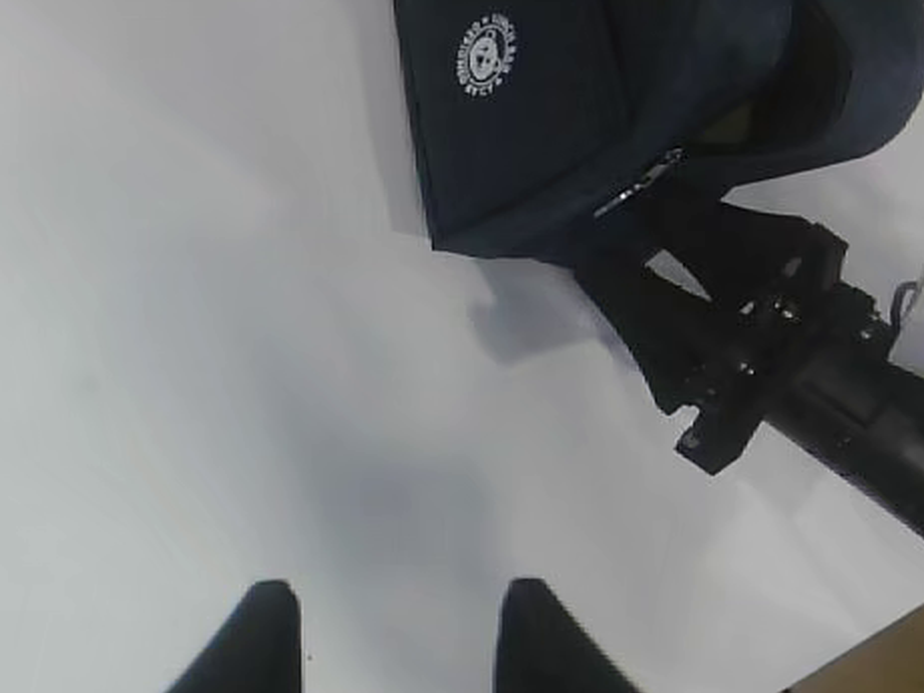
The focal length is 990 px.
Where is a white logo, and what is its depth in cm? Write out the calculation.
Pixel: (489, 51)
Endpoints: (486, 17), (486, 95)
Apparent span = 95 - 17 = 78 px
Real span ≈ 2.9 cm
Depth = focal length * real span / apparent span = 990 * 2.9 / 78 = 36.8 cm
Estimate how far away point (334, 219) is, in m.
0.473
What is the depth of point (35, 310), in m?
0.426
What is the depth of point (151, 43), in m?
0.463
